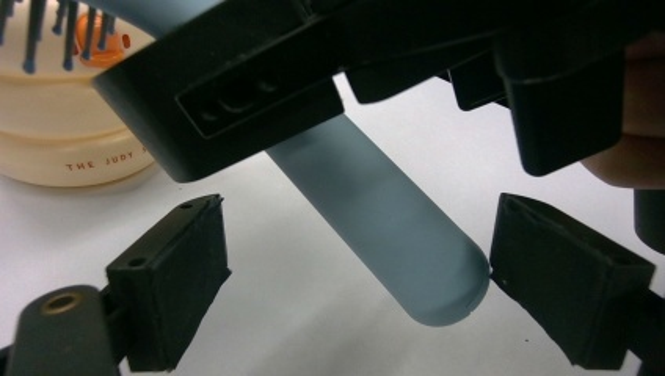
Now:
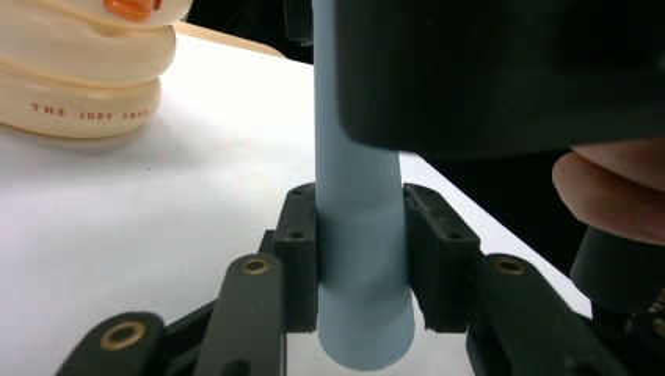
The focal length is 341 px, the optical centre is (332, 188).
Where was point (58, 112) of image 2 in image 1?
[88, 165]
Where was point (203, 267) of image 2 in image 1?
[243, 267]
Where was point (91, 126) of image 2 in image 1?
[120, 167]
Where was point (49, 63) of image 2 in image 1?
[63, 127]
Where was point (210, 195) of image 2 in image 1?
[240, 197]
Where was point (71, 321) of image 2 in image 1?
hidden
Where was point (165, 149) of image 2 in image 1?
hidden
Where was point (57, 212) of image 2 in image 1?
[111, 250]
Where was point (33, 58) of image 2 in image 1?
[51, 127]
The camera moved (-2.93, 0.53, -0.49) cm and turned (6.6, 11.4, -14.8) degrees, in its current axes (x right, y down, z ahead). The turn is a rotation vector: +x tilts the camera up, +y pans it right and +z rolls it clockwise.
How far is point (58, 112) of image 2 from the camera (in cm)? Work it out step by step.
Match in image 1: (88, 165)
Lens distortion: small
Corrected for the turn = (88, 165) rotated by (-6.6, -11.4, 14.8) degrees = (-16, 121)
Disparity in x = -16 - 58 = -74 px
Pixels from centre = -16 - 332 = -348 px
Depth = (focal length * move right - pixels from centre * move ahead) / disparity = (341 * (-2.93) - (-348) * (-0.49)) / (-74) = (-999.13 - 170.52) / (-74) = -1169.65 / (-74) = 15.8 cm
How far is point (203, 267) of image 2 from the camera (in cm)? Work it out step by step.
Match in image 1: (243, 267)
Lens distortion: small
Corrected for the turn = (243, 267) rotated by (-6.6, -11.4, 14.8) degrees = (136, 280)
Disparity in x = 136 - 203 = -67 px
Pixels from centre = 136 - 332 = -196 px
Depth = (focal length * move right - pixels from centre * move ahead) / disparity = (341 * (-2.93) - (-196) * (-0.49)) / (-67) = (-999.13 - 96.04) / (-67) = -1095.17 / (-67) = 16.3 cm
